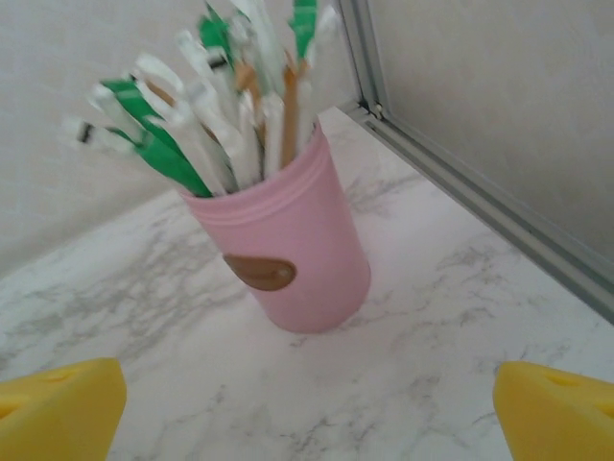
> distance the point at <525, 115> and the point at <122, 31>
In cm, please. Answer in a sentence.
The segment joining the point at <525, 115> and the point at <122, 31> has a length of 45.0 centimeters.
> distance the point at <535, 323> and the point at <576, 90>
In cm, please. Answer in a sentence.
The segment joining the point at <535, 323> and the point at <576, 90> has a length of 17.1 centimeters.
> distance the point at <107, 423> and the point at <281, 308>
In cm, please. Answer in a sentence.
The segment joining the point at <107, 423> and the point at <281, 308> has a length of 20.8 centimeters.
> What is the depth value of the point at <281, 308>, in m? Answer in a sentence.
Along the camera's viewing axis, the point at <281, 308> is 0.294 meters out.
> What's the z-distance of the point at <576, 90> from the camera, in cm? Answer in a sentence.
The point at <576, 90> sits 27.3 centimeters from the camera.
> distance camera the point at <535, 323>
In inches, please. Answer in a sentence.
From the viewpoint of this photo, the point at <535, 323> is 10.5 inches away.
